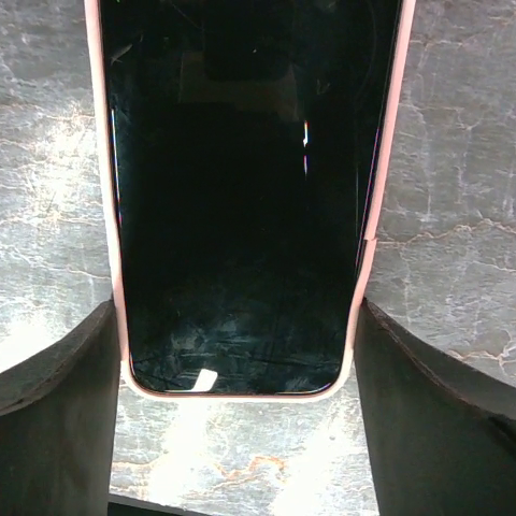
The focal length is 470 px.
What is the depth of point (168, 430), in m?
0.18
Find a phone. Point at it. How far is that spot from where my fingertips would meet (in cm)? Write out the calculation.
Where the fingertips would meet: at (243, 314), depth ≈ 14.9 cm
Phone: at (246, 86), depth ≈ 11.6 cm
Forward = object depth - fingertip depth = 11.6 - 14.9 = -3.3 cm
Right of the fingertips ≈ 0.1 cm
Down from the fingertips ≈ -6.1 cm
Distance = √(forward² + right² + down²) = √((-3.3)² + 0.1² + (-6.1)²) = 6.9 cm
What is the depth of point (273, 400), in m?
0.16
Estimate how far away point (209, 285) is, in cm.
13.6
